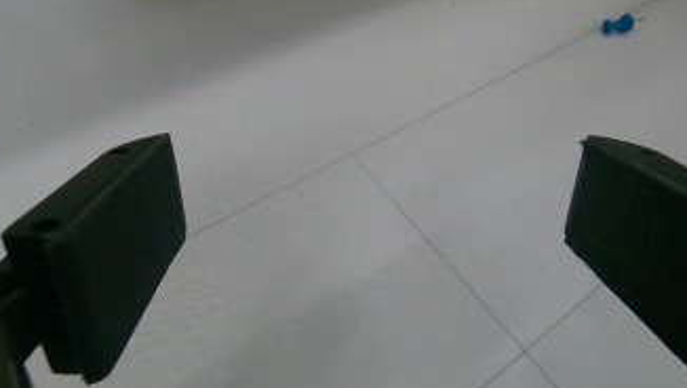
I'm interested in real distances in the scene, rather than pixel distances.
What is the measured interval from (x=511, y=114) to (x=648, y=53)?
3.76 inches

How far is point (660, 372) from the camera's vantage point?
139 mm

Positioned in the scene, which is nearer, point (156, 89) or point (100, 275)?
point (100, 275)

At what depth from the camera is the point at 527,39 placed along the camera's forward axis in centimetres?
23.1

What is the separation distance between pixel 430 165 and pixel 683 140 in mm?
116

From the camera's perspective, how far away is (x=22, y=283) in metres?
0.07

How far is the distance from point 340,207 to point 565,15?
175 mm

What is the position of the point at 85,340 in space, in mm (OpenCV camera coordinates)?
(-40, 22, 70)

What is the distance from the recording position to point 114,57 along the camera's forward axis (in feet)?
0.67

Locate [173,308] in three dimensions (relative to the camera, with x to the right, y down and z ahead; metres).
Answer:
(-0.053, 0.036, 0.142)

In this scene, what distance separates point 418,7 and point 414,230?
0.447ft

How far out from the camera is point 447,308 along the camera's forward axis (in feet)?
0.48

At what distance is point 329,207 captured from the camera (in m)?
0.17

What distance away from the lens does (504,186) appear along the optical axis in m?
0.18

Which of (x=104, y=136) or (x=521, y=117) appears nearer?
(x=104, y=136)

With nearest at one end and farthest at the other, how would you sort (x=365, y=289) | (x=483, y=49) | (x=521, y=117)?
(x=365, y=289) → (x=521, y=117) → (x=483, y=49)

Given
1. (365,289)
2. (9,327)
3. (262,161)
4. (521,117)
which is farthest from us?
(521,117)

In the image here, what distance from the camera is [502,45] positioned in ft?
0.74

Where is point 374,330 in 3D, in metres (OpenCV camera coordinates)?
(0.009, 0.042, 0.142)

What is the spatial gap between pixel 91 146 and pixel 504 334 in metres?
0.16

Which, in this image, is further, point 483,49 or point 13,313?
point 483,49

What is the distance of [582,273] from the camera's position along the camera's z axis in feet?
0.52

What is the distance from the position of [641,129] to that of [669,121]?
1.6 cm
